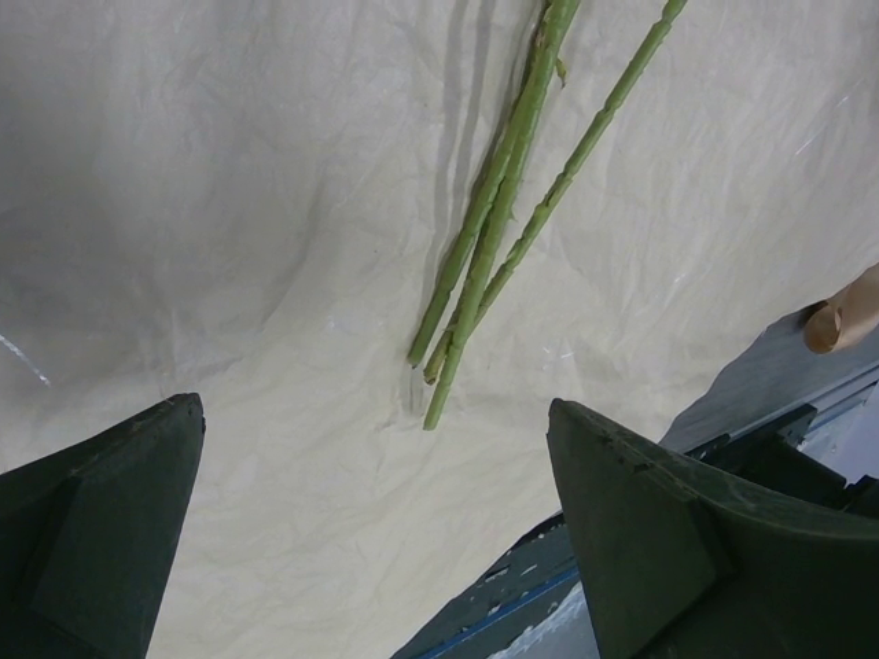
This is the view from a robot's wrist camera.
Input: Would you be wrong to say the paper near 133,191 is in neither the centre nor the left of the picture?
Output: yes
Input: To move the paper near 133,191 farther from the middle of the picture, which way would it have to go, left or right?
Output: left
